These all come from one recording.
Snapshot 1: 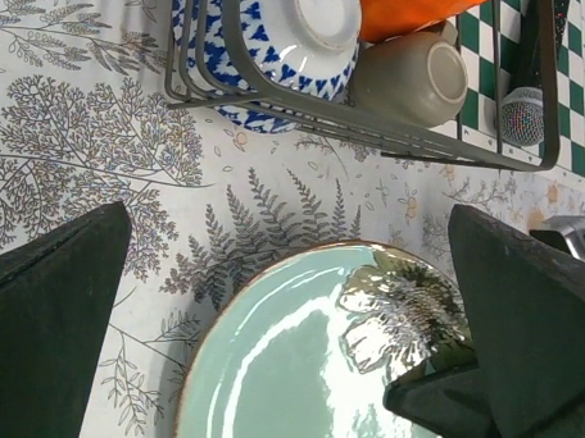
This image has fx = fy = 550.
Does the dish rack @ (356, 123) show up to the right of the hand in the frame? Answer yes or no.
yes
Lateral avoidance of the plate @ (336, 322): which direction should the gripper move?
left
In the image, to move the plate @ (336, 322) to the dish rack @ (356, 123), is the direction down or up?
up
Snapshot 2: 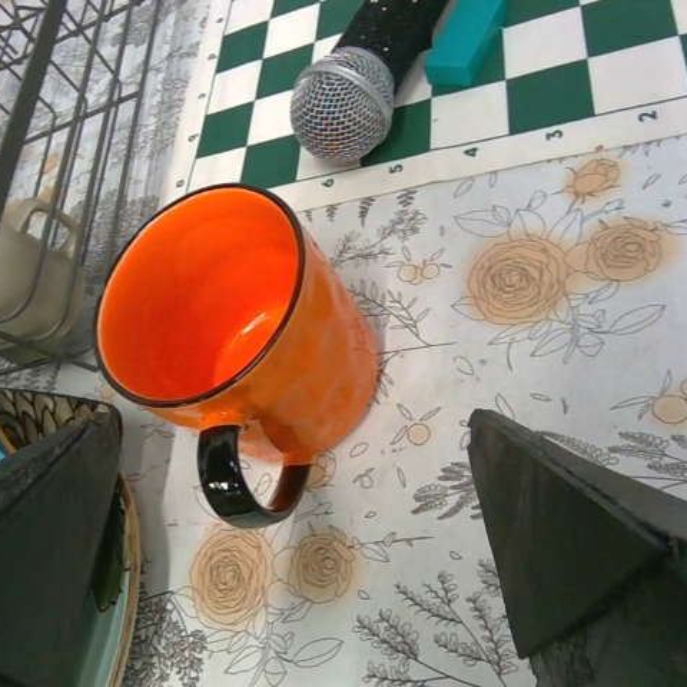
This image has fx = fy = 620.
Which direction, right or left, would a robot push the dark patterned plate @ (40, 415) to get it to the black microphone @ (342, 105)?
right
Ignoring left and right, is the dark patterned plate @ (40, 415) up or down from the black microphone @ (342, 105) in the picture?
down
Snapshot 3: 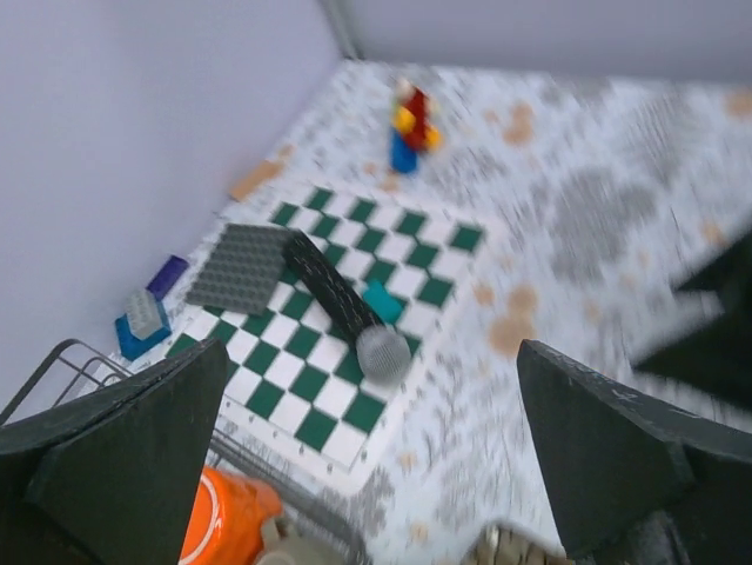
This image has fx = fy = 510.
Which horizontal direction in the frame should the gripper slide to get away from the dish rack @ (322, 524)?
right
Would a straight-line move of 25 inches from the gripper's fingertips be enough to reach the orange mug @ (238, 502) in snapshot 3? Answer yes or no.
yes
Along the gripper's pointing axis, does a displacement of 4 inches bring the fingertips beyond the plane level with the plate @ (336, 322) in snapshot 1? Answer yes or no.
yes
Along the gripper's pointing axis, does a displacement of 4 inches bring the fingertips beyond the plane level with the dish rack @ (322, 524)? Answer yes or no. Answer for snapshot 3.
yes
